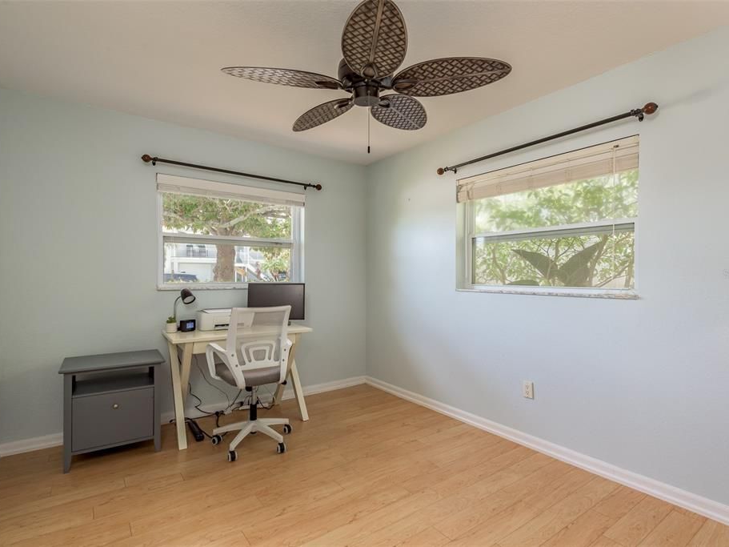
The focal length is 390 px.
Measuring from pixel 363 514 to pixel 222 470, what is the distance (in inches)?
37.7

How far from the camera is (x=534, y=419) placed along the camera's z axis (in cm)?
273

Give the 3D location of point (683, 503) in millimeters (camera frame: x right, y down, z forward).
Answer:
(1633, 1175, 2036)

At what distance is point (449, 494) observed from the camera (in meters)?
2.15

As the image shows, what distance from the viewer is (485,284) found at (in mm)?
3205

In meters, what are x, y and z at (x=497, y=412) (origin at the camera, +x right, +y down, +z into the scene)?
(0.99, 1.04, 2.96)

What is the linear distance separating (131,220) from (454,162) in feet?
8.56

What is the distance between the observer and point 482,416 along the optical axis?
307 cm

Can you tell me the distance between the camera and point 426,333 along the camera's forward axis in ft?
11.7

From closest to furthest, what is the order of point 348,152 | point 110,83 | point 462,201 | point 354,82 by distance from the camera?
point 354,82 < point 110,83 < point 462,201 < point 348,152

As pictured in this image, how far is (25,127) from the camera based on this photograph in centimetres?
260

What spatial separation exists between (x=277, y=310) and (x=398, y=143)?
6.39ft

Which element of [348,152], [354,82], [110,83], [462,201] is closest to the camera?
[354,82]

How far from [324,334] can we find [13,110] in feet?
9.63

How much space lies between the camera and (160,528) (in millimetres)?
1827

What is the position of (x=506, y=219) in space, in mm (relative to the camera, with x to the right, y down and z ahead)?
(1085, -418, 3032)

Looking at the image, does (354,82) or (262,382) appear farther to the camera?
(262,382)

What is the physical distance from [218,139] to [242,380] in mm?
2069

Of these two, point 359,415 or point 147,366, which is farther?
point 359,415

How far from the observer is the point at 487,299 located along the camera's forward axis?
3040mm

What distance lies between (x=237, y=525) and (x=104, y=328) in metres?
1.83

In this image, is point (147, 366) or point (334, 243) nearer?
point (147, 366)

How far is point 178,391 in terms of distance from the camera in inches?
111
